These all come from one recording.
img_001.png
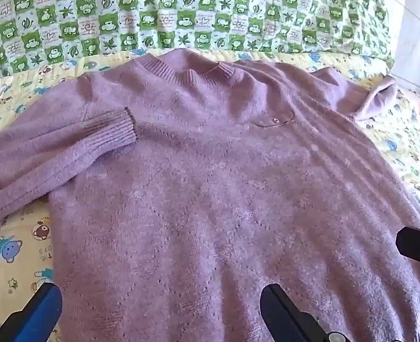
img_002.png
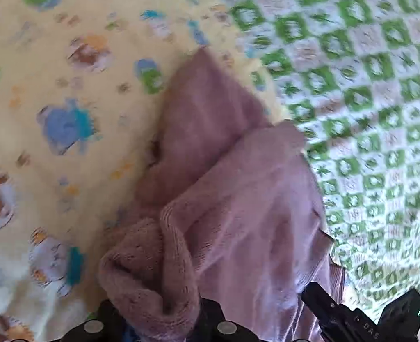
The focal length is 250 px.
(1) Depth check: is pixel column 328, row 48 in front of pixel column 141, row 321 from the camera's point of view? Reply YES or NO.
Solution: NO
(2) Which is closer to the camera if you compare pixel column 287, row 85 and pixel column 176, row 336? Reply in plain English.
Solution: Looking at pixel column 287, row 85 and pixel column 176, row 336, the camera sits closer to pixel column 176, row 336.
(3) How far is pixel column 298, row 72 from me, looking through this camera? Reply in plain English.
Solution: In camera coordinates, pixel column 298, row 72 has a depth of 32.6 cm.
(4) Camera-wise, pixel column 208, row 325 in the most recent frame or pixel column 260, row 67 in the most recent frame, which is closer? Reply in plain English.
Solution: From the camera's viewpoint, the closer of pixel column 208, row 325 in the most recent frame and pixel column 260, row 67 in the most recent frame is pixel column 208, row 325 in the most recent frame.
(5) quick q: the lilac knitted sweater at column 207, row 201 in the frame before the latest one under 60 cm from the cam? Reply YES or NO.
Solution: YES
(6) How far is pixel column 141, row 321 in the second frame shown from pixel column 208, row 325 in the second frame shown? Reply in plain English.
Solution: The actual distance between pixel column 141, row 321 in the second frame shown and pixel column 208, row 325 in the second frame shown is close to 2.4 cm.
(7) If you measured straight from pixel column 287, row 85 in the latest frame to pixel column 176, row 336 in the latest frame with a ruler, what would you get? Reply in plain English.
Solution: Pixel column 287, row 85 in the latest frame and pixel column 176, row 336 in the latest frame sit about 35.0 cm from each other.
